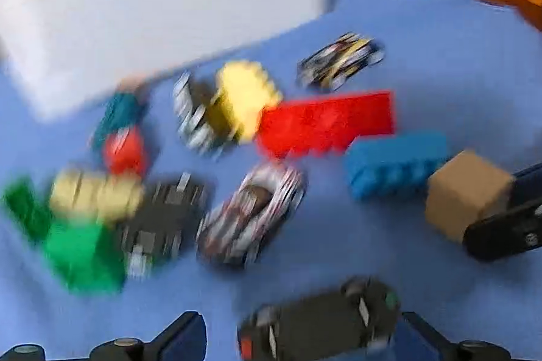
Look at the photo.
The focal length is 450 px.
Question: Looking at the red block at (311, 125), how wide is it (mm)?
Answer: Approx. 29 millimeters

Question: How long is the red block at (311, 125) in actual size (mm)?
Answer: Approx. 73 millimeters

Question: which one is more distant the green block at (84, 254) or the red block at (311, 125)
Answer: The red block

